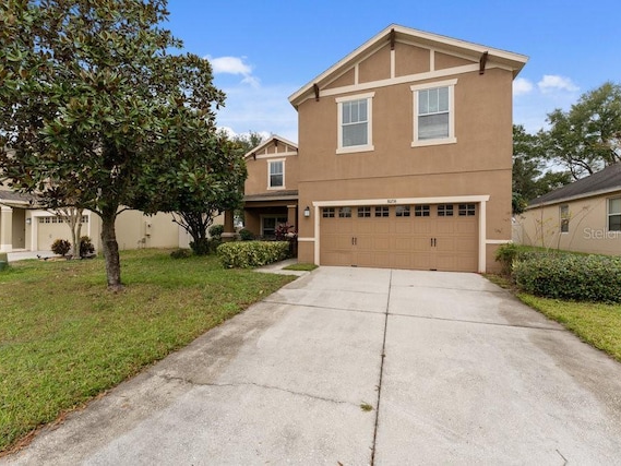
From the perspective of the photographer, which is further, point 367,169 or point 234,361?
point 367,169

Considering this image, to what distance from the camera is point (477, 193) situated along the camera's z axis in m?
9.07

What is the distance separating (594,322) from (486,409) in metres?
3.57

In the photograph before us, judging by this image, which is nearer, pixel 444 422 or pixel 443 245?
pixel 444 422

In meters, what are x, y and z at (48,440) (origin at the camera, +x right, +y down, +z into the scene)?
(-2.02, 1.60, 2.20)

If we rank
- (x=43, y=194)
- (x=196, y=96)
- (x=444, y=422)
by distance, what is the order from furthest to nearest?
(x=196, y=96)
(x=43, y=194)
(x=444, y=422)

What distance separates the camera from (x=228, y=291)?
21.7ft

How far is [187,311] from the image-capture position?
17.3 ft

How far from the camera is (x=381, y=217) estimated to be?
1012 cm

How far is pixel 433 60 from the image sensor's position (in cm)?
943

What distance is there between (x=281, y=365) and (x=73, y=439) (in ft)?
6.26

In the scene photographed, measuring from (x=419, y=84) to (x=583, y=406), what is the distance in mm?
9320

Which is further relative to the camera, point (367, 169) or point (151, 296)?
point (367, 169)

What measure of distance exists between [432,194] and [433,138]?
70.8 inches

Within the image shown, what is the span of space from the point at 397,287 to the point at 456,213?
12.4 feet

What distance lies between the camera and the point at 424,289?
7.12 m

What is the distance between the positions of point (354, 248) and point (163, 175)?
6709 millimetres

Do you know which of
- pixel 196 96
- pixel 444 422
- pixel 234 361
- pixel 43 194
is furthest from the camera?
pixel 196 96

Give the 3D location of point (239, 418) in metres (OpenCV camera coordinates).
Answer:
(-0.60, 1.56, 2.47)

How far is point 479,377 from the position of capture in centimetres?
322

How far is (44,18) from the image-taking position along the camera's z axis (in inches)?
199

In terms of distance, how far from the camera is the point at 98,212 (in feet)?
21.4

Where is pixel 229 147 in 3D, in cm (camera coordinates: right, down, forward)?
(-173, -181, 623)
